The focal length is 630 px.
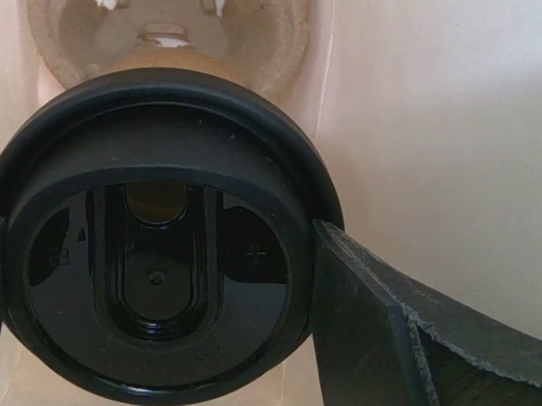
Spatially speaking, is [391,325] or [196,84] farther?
[196,84]

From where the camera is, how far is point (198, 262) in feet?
0.458

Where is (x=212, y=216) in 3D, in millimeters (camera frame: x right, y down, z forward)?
(-13, 3, 134)

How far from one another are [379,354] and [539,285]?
19.0 centimetres

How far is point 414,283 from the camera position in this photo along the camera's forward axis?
112 mm

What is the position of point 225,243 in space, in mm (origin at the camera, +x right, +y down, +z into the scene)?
(-10, 9, 137)

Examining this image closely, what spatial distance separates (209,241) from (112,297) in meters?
0.026

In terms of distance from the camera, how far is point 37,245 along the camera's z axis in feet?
0.424

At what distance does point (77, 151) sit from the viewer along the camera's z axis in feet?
0.414

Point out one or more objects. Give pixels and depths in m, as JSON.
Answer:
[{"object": "takeout coffee", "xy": [161, 254], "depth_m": 0.140}]

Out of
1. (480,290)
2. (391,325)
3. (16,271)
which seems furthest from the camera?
(480,290)

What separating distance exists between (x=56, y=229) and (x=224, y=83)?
4.9 cm

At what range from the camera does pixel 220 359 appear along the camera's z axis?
5.76 inches

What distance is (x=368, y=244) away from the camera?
301 millimetres

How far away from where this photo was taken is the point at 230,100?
5.30 inches

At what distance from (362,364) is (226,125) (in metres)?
0.056

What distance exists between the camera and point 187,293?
0.143 meters
